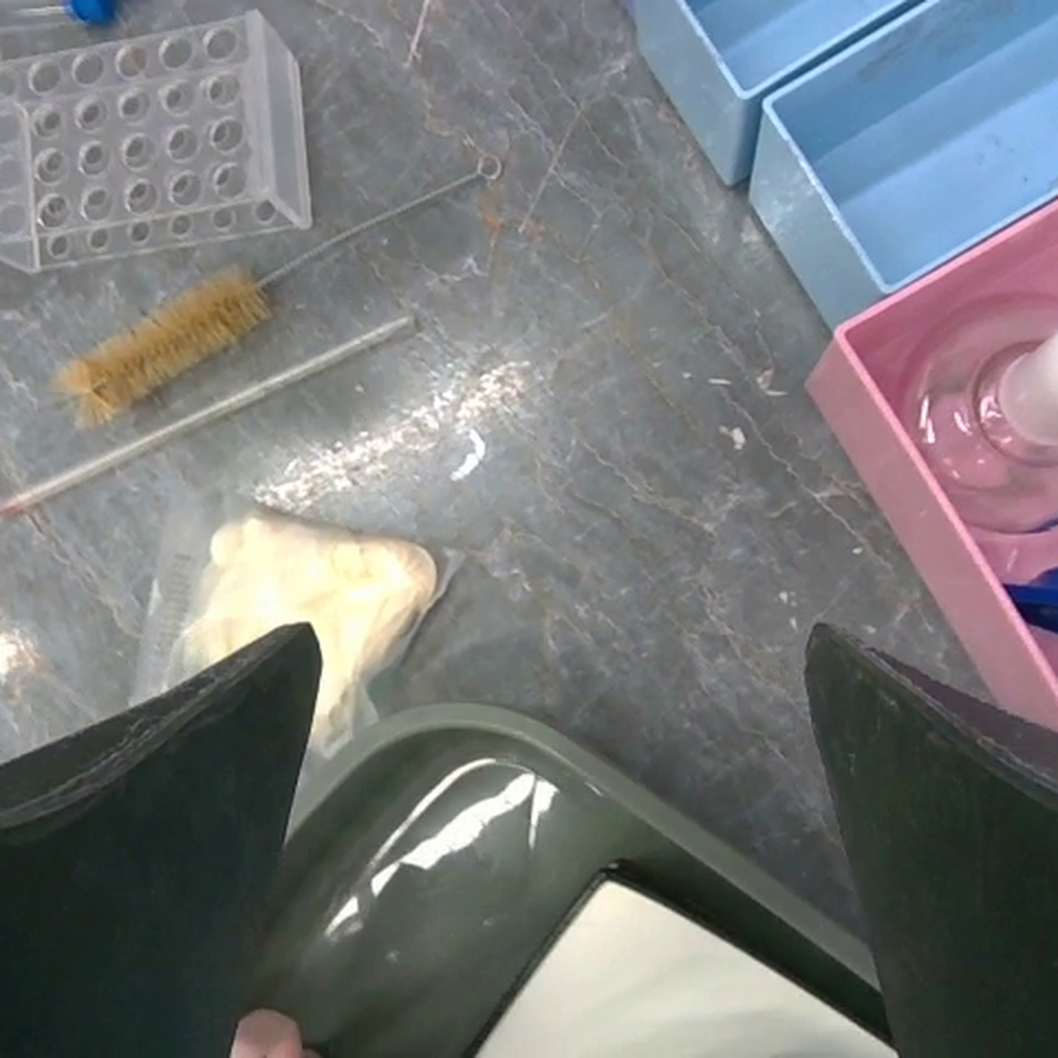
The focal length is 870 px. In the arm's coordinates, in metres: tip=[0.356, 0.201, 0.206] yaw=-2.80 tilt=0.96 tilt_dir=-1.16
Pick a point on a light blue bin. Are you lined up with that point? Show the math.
Light blue bin: at (968, 111)
Going straight down, the gripper lands at: (611, 628)
Error right in the picture ≈ 0.140 m
Error up in the picture ≈ 0.197 m
Picture right, in the arm's axes = (cos(yaw), sin(yaw)) = (cos(-2.80), sin(-2.80)) = (-0.942, -0.335)
Picture up, in the arm's axes = (-sin(yaw), cos(yaw)) = (0.335, -0.942)
Move = error right · picture right + error up · picture up = 0.140 · (-0.942, -0.335) + 0.197 · (0.335, -0.942) = (-0.066, -0.232) m
New position = tip + move = (0.356, 0.201) + (-0.066, -0.232) = (0.290, -0.031) m
Distance to move = √((-0.066)² + (-0.232)²) = 0.241 m
Lined up (within 0.02 m)? 0.241 ≥ 0.02, so no
